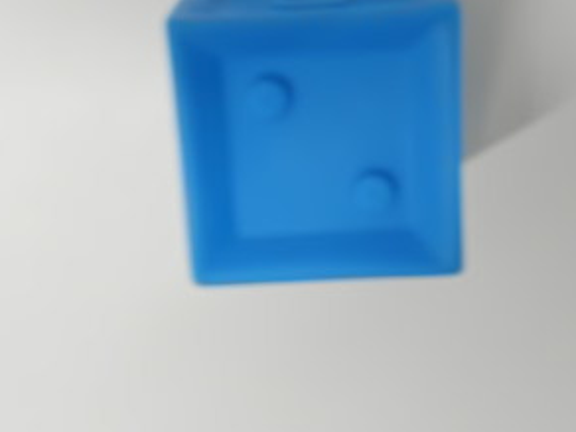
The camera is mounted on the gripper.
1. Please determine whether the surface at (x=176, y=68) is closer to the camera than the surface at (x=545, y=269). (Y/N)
Y.
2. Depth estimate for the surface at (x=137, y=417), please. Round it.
About 11 inches.
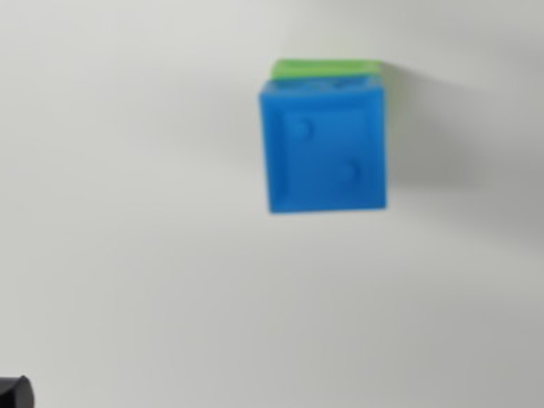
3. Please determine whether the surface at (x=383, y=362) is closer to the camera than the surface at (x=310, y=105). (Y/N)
N.
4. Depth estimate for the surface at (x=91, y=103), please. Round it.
About 17 inches.
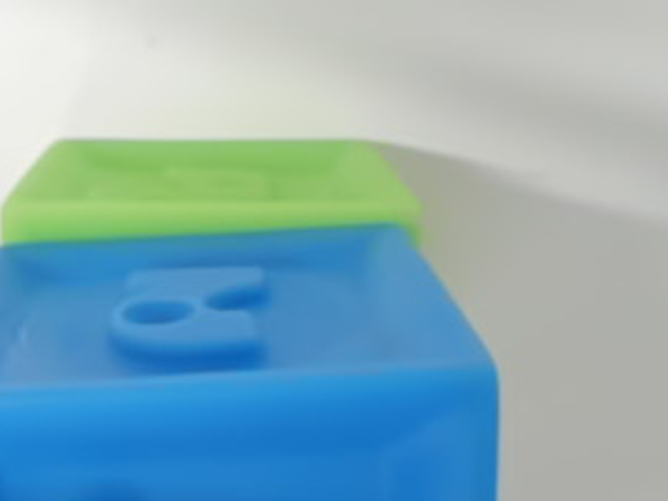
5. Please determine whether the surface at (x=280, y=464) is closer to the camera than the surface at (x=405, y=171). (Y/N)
Y.
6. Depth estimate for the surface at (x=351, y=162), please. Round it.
About 7 inches.
